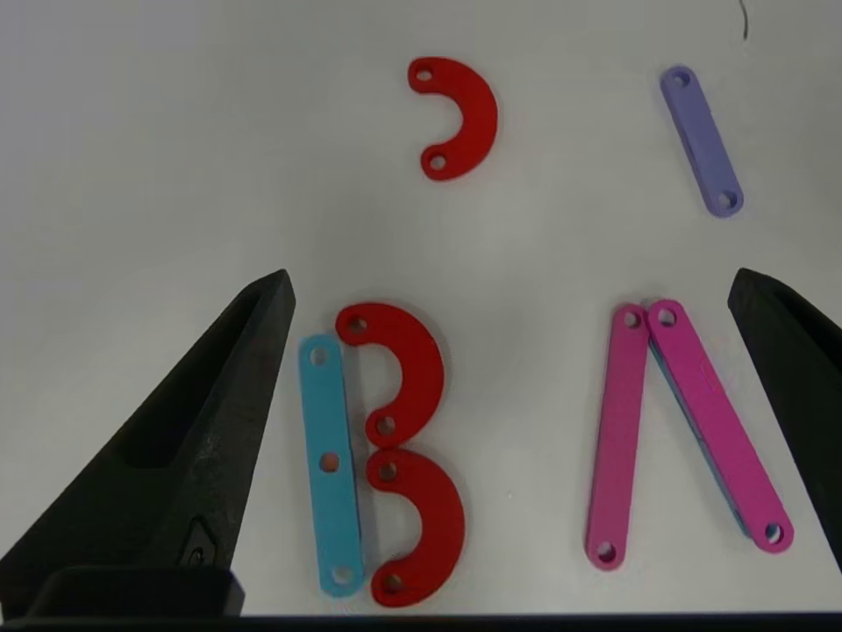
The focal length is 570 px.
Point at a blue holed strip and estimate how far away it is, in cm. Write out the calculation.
Position in the image: (321, 358)
Opposite edges: (317, 335), (343, 596)
Span in pixels = √((343 - 317)² + (596 - 335)²) = 262 px
Real span ≈ 11.9 cm
Depth = focal length × real span / span in pixels = 570 × 11.9 / 262 = 25.9 cm
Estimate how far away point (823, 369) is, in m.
0.089
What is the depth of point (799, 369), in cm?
9.6
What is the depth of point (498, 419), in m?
0.279
